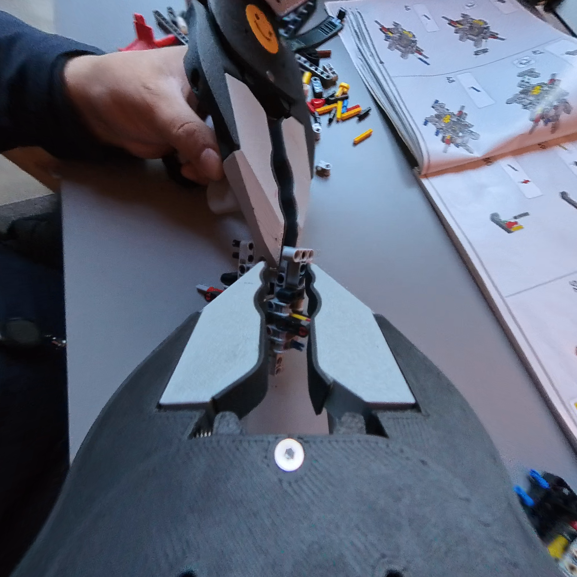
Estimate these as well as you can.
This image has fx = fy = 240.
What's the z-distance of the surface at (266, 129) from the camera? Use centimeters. Approximately 14.0 centimeters
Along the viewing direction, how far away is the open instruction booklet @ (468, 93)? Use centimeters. Approximately 25.0 centimeters
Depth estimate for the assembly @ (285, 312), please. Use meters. Approximately 0.142 meters
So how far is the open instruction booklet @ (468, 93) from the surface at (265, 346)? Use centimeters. Approximately 33.8 centimeters
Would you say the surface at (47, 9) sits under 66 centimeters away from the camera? No
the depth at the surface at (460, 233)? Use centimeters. Approximately 21.2 centimeters
